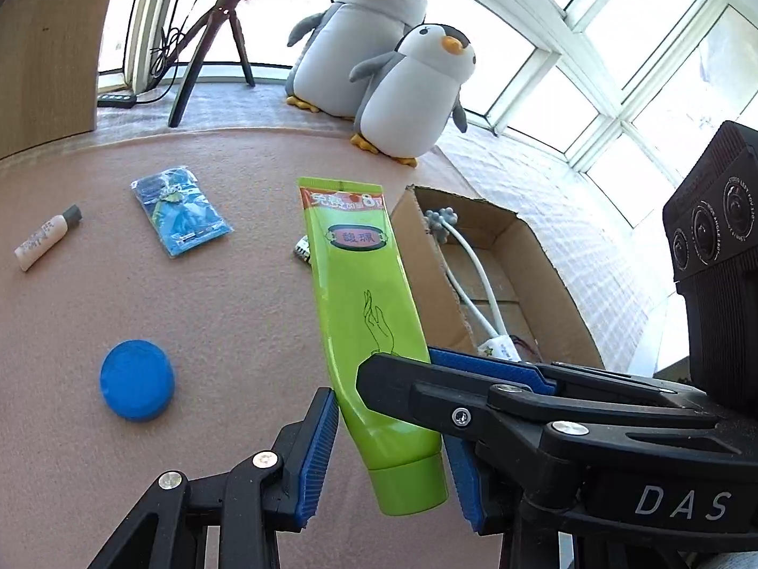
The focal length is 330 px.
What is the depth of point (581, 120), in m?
1.058
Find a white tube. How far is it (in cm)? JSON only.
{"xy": [486, 284], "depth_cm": 27.4}
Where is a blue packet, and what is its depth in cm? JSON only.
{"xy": [184, 219], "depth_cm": 22.5}
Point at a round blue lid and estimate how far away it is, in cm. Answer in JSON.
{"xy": [136, 376], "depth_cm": 14.6}
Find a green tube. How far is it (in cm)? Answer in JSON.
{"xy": [365, 304], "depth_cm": 13.4}
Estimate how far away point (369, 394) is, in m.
0.103
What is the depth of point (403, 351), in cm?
13.1
